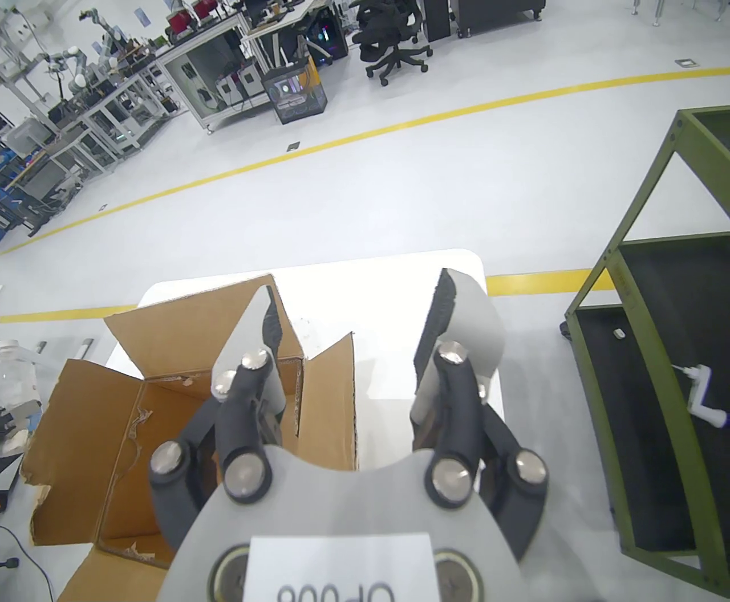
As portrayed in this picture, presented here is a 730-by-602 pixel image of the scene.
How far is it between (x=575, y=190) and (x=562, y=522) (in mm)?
1347

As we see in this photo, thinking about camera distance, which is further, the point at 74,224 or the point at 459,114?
the point at 74,224

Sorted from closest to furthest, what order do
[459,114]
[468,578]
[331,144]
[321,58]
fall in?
[468,578] < [459,114] < [331,144] < [321,58]

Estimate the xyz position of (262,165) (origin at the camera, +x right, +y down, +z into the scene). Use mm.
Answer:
(-793, -1106, 2371)

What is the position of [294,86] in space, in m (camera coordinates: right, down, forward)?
(-0.524, -1.859, 2.411)

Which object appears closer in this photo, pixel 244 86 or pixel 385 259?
pixel 385 259

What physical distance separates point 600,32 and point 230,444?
3.440 meters

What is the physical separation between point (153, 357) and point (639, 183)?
1.894m

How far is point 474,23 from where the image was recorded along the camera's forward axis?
236.3 cm

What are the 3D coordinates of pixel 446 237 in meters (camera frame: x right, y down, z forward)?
(0.464, -0.268, 1.344)

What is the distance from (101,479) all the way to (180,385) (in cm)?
15.6

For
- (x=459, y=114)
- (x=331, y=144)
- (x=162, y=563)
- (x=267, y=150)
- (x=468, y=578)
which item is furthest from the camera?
(x=267, y=150)

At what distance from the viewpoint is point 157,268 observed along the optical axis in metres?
2.059

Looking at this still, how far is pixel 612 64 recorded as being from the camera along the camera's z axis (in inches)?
63.80

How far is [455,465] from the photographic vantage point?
2.28 inches

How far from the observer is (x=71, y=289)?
2.375 meters

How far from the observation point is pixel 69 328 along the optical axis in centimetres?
205.1

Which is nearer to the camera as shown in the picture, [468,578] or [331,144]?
[468,578]

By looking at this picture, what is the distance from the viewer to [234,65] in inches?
110.01

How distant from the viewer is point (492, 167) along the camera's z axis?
1.485m

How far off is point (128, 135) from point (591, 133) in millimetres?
5330

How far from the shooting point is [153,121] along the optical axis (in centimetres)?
399.8

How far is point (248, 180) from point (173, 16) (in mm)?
2083
